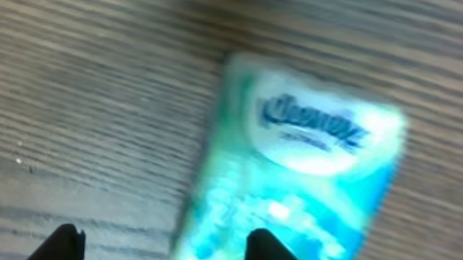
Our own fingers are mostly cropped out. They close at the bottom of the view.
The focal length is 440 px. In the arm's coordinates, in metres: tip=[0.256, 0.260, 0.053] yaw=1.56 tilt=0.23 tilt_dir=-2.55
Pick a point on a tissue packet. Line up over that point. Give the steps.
Tissue packet: pixel (307, 137)
Spot straight below the gripper: (200, 149)
Offset right in the image: about 0.035 m
Offset up in the image: about 0.009 m
Image right, in the arm's axes = (cos(yaw), sin(yaw)) = (cos(1.56), sin(1.56)) = (0.011, 1.000)
Image up, in the arm's axes = (-sin(yaw), cos(yaw)) = (-1.000, 0.011)
Move = offset right * image right + offset up * image up = 0.035 * (0.011, 1.000) + 0.009 * (-1.000, 0.011) = (-0.009, 0.035) m
New position = tip + move = (0.256, 0.260) + (-0.009, 0.035) = (0.247, 0.295) m
Length of the move = sqrt((-0.009)^2 + 0.035^2) = 0.036 m
Lined up to begin with (within 0.02 m)? 0.036 >= 0.02, so no
